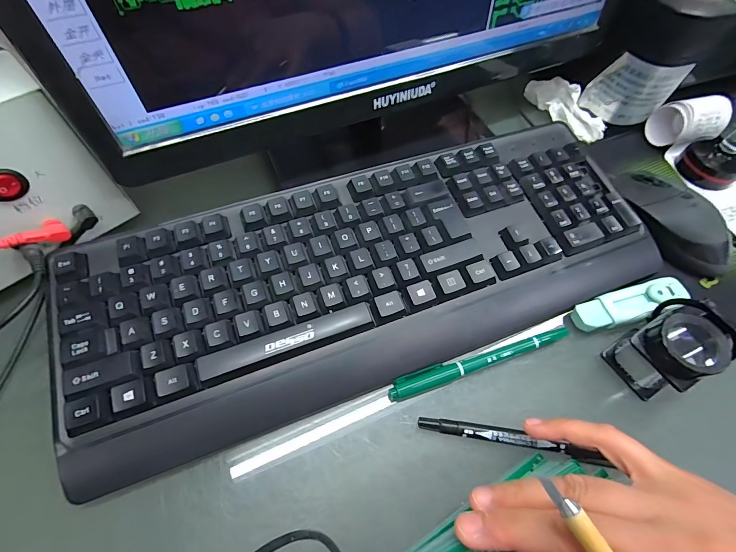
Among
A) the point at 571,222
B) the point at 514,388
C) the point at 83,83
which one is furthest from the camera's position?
the point at 571,222

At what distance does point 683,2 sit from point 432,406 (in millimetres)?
394

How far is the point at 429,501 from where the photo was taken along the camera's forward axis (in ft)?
0.690

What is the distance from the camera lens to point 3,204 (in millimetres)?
221

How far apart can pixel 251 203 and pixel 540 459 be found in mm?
261

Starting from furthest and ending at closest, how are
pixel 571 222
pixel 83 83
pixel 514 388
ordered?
pixel 571 222 > pixel 514 388 > pixel 83 83

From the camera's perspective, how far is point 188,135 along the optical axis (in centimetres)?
23.9

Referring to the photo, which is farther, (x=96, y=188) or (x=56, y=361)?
(x=96, y=188)

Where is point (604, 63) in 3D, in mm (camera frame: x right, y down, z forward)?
(234, -209, 347)

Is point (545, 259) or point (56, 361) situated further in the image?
point (545, 259)

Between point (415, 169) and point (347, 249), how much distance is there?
3.74 inches

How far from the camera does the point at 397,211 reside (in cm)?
27.1

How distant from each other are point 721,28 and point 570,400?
34.9 cm

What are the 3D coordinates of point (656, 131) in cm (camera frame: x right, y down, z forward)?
(31.1, -15.6, 37.9)

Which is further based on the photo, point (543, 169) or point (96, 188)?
point (543, 169)

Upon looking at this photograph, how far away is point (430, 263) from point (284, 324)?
111mm

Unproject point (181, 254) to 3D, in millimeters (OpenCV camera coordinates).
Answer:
(-129, -15, 242)

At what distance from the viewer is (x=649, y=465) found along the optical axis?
0.175m

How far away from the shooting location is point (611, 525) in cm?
15.3

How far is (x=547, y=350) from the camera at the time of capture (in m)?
0.262

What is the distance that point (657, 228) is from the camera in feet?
0.964

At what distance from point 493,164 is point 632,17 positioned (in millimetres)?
189

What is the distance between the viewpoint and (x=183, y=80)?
46.8 cm
